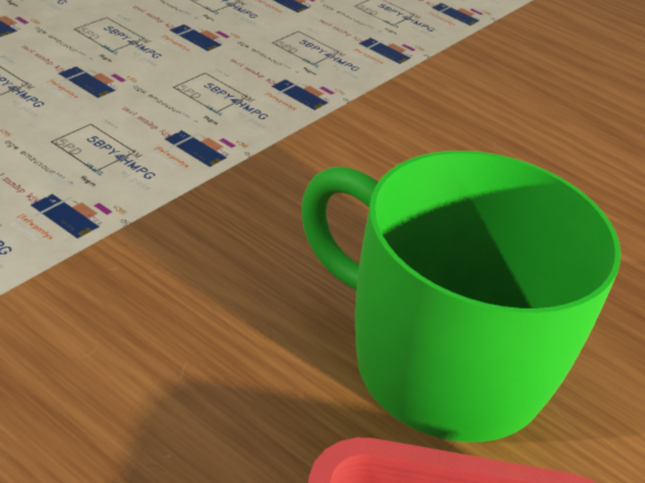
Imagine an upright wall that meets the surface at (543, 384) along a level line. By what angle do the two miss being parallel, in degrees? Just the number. 5
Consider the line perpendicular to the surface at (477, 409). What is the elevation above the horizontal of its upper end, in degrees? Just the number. 7
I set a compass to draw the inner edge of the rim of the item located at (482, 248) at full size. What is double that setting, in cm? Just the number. 8.5
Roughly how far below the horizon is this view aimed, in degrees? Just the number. 39
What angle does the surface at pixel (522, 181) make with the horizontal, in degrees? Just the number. 90
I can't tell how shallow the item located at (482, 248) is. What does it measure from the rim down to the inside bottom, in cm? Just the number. 6.9
